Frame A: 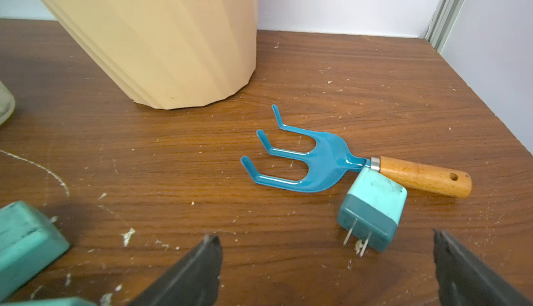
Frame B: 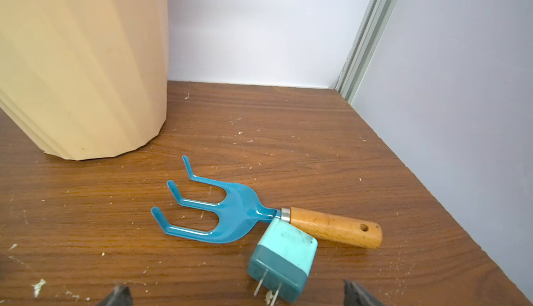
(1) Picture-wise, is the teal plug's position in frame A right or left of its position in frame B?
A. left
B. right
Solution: B
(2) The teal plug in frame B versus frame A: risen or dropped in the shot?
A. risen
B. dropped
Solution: B
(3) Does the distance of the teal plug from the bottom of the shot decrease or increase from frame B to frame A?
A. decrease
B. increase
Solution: B
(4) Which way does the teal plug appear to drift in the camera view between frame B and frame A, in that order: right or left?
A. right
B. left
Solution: A
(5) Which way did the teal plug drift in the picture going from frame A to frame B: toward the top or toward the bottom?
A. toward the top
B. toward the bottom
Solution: B
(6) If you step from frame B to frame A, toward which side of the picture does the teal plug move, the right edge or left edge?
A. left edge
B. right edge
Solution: B
